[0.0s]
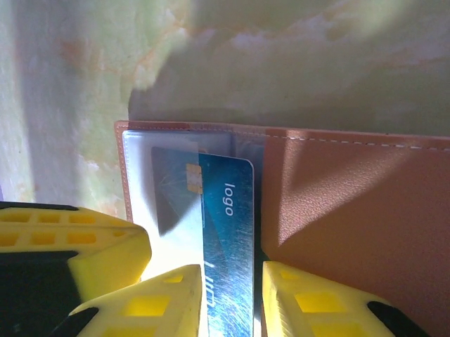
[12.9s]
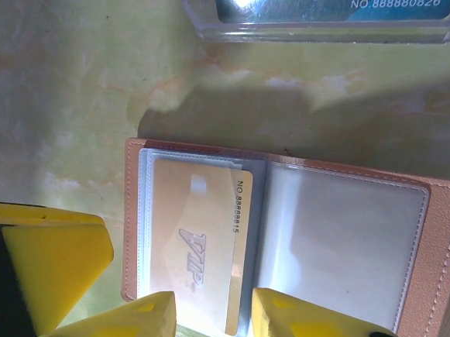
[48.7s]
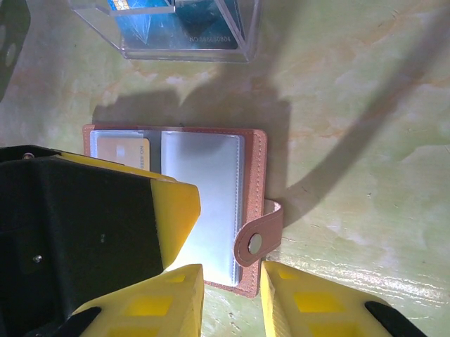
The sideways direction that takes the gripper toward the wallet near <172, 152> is left.
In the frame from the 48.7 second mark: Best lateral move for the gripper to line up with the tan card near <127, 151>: left.
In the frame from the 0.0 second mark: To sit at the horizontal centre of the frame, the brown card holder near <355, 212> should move left.
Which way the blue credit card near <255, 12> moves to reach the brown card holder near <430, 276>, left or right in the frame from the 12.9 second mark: right.
